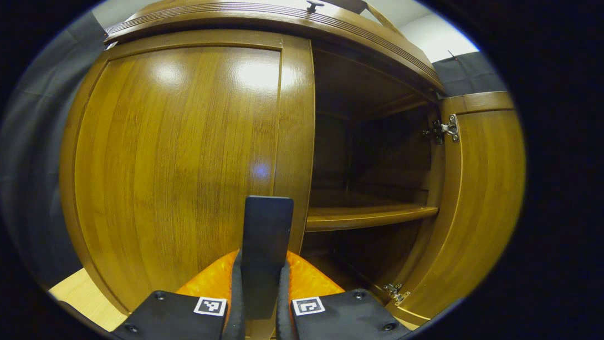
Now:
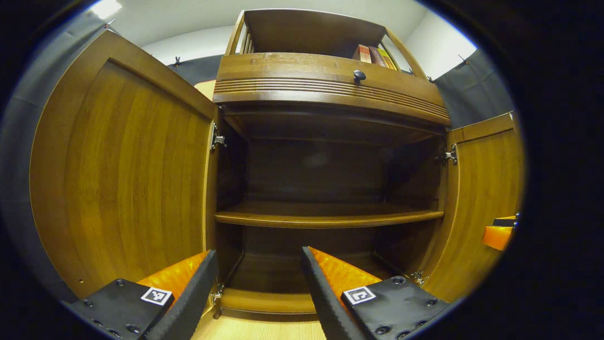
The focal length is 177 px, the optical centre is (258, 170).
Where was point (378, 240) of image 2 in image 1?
[338, 237]
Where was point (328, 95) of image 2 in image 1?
[255, 12]
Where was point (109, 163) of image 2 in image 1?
moved
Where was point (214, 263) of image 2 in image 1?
moved
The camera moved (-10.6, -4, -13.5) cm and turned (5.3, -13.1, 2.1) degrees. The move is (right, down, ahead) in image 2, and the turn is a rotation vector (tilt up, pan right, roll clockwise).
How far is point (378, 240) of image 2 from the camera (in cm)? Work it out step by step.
Same point in image 1: (338, 237)
Lens distortion: too large to triangulate
Depth by eye ≈ 55.5 cm
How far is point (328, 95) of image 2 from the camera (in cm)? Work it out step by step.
Same point in image 1: (255, 12)
Lens distortion: too large to triangulate
Depth by eye ≈ 27.3 cm
